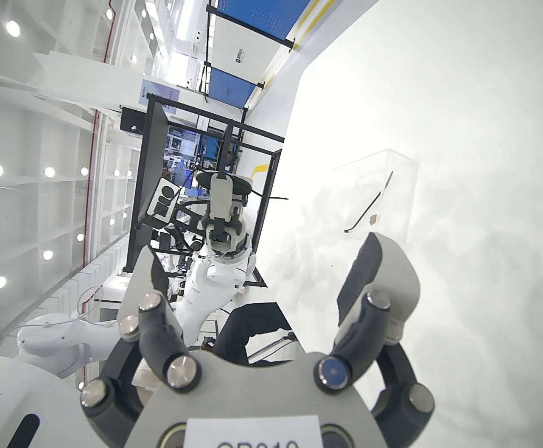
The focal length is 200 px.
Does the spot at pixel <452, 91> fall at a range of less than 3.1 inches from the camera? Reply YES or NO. NO
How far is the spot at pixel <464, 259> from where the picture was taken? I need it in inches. 6.4 inches
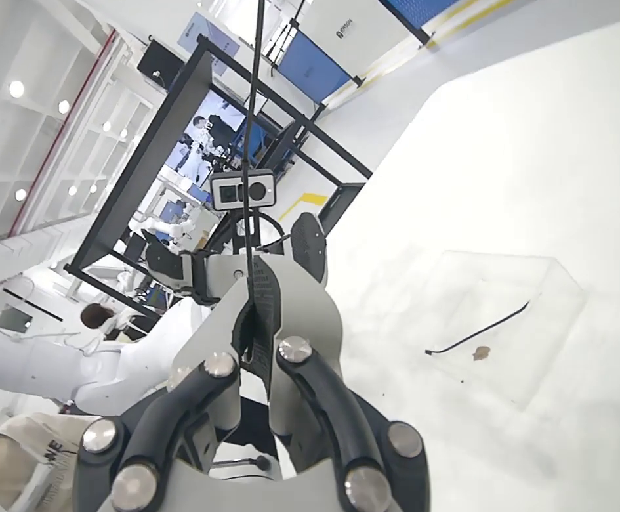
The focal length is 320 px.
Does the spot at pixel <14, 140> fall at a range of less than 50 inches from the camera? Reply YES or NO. NO
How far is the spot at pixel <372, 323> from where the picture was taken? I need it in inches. 15.3 inches
